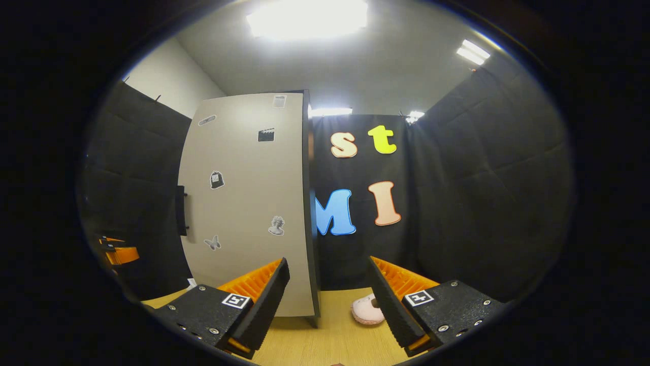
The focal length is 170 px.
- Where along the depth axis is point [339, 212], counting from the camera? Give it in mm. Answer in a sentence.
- From the lens, point [339, 212] is about 923 millimeters away.
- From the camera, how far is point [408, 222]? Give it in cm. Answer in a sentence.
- Point [408, 222] is at a depth of 84.7 centimeters.
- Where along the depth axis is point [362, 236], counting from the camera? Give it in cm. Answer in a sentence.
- Measured from the camera, point [362, 236] is 86.3 centimeters away.
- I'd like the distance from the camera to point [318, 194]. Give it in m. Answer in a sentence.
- Point [318, 194] sits 0.979 meters from the camera.
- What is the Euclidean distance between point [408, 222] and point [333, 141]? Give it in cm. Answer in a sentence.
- distance from point [408, 222] to point [333, 141] is roughly 79.0 centimeters
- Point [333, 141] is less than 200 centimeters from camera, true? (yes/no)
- Yes
